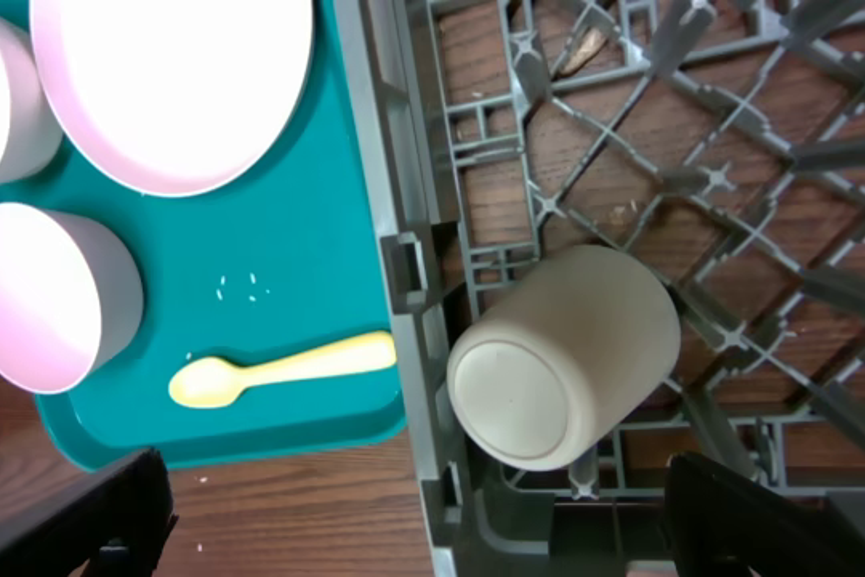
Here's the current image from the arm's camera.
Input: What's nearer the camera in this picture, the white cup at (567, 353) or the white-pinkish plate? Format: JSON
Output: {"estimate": "white cup"}
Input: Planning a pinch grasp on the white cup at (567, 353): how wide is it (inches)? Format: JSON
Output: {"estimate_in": 2.2}
